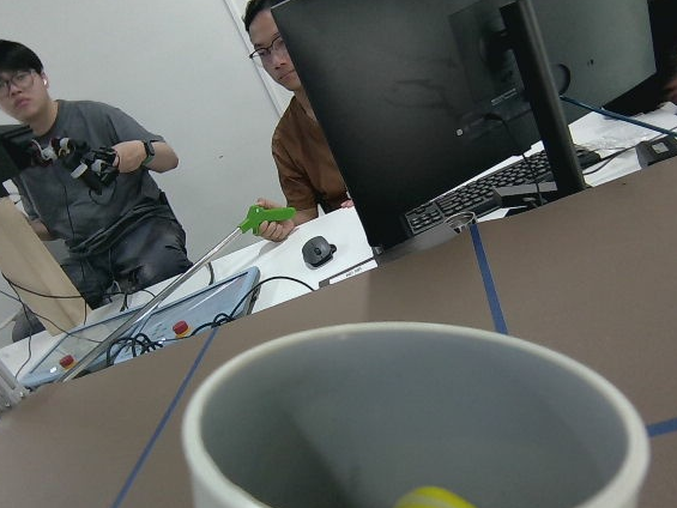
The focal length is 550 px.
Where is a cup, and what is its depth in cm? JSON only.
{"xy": [321, 424], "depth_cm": 14.8}
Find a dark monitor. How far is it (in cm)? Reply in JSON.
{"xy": [431, 86], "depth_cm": 74.5}
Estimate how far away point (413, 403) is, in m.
0.147
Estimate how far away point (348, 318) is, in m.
0.668
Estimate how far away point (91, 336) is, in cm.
134.1
